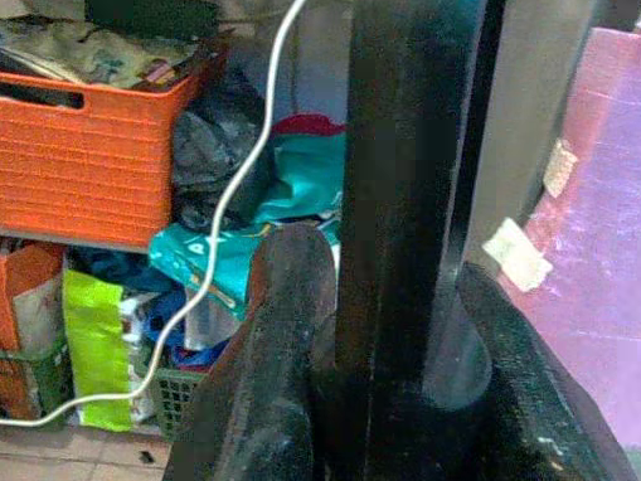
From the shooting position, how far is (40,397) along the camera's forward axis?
2.703 feet

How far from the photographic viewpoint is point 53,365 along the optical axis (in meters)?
0.806

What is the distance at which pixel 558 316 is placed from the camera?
400 millimetres

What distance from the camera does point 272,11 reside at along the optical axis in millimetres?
878

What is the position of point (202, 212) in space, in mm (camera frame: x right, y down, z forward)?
(-151, -36, 661)

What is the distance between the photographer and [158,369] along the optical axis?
77.1 cm

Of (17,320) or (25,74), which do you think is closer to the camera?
(25,74)

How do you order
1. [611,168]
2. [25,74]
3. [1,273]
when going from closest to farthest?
1. [611,168]
2. [25,74]
3. [1,273]

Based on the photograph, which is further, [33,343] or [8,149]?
[33,343]

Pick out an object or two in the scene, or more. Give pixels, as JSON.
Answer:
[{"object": "dark handle", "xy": [406, 198]}]

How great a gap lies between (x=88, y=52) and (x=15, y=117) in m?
0.150

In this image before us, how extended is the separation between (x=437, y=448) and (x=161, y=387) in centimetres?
80.1

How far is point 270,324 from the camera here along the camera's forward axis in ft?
0.224

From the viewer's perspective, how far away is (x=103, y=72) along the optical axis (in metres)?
0.652

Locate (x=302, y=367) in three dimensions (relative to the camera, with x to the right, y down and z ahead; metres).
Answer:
(-0.002, 0.016, 0.063)

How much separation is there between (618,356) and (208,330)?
529mm

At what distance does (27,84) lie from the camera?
0.566m

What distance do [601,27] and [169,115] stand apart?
43.7cm
